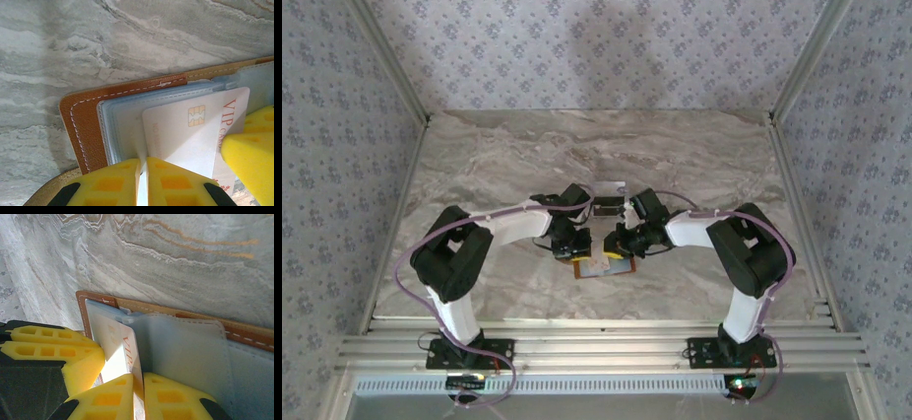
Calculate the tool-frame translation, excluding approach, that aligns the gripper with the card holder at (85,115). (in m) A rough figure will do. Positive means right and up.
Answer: -0.02, +0.04
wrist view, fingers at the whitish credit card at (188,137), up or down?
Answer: up
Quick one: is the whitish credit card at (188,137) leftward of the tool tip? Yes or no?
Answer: No
